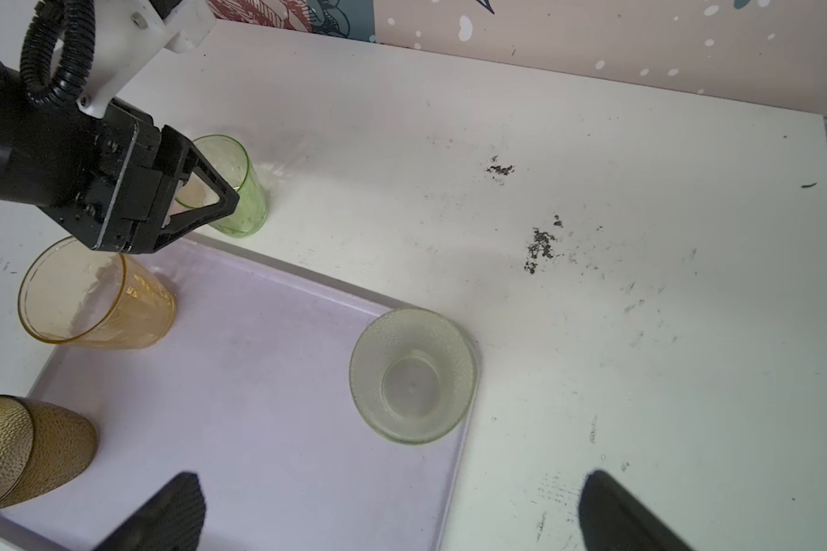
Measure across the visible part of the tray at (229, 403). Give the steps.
True size ≈ 38.3 cm
Edge pixels: (42, 372), (444, 523)
Size in pixels = √((444 − 42)² + (523 − 372)²) = 429 px
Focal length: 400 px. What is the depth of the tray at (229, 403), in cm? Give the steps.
Distance from the camera = focal length × true size / size in pixels = 400 × 38.3 / 429 = 35.7 cm
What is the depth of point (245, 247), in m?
0.417
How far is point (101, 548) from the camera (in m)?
0.070
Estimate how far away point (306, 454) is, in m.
0.344
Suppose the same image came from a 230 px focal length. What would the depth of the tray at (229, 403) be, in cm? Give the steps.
Distance from the camera = focal length × true size / size in pixels = 230 × 38.3 / 429 = 20.5 cm
